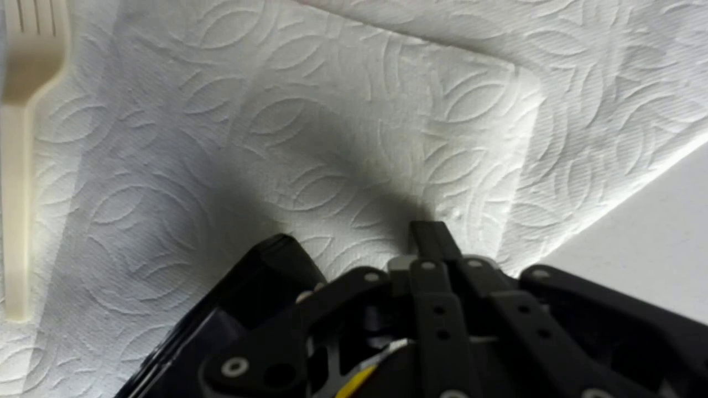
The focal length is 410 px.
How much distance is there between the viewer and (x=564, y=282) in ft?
0.381

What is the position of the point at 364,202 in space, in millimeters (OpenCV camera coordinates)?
(4, 1, 173)

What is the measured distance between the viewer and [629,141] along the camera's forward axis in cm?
18.0

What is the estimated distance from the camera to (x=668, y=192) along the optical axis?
18.1 centimetres

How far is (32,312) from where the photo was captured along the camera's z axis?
174 millimetres

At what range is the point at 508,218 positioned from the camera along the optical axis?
0.180 meters

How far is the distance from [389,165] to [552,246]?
82mm

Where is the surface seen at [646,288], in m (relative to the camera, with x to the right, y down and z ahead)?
(0.130, 0.039, 0.182)

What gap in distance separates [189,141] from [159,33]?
4.6 cm

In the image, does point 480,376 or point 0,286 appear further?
point 0,286

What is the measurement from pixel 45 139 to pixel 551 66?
217mm

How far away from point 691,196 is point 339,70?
0.543 ft

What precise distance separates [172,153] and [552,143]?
164mm

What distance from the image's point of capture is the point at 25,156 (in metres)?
0.167

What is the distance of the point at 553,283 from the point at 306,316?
0.070 m

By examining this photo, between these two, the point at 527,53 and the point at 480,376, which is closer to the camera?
the point at 480,376

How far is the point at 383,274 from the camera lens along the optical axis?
0.404 ft

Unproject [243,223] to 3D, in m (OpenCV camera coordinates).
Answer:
(-0.047, 0.009, 0.170)

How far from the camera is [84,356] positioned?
6.91 inches

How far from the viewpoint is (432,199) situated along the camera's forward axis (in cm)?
17.6

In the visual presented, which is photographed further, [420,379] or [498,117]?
[498,117]
